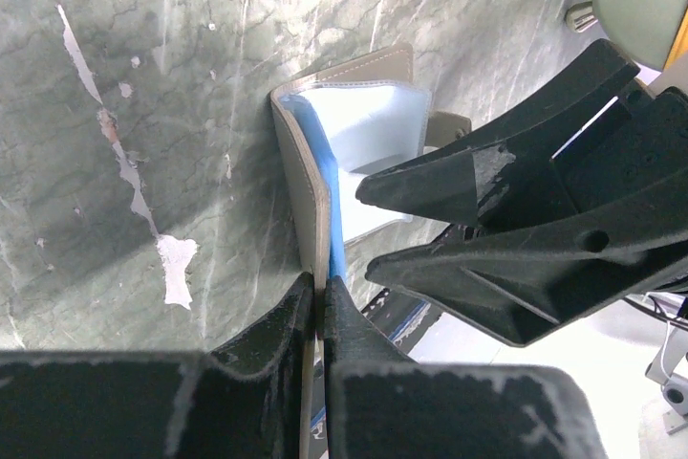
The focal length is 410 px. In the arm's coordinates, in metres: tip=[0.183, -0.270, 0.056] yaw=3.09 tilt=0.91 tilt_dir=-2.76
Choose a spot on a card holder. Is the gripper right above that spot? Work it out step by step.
Card holder: at (380, 71)
Going straight down, the gripper lands at: (232, 230)
Error right in the picture: about 0.088 m
Error up in the picture: about 0.055 m
Picture right, in the arm's axes = (cos(yaw), sin(yaw)) = (cos(3.09), sin(3.09)) = (-0.999, 0.052)
Picture up, in the arm's axes = (-sin(yaw), cos(yaw)) = (-0.052, -0.999)
Move = error right * picture right + error up * picture up = 0.088 * (-0.999, 0.052) + 0.055 * (-0.052, -0.999) = (-0.091, -0.050) m
Target = tip + move = (0.183, -0.270) + (-0.091, -0.050) = (0.092, -0.320) m
Distance to move = sqrt((-0.091)^2 + (-0.050)^2) = 0.104 m
Lined up (within 0.02 m)? 0.104 >= 0.02, so no
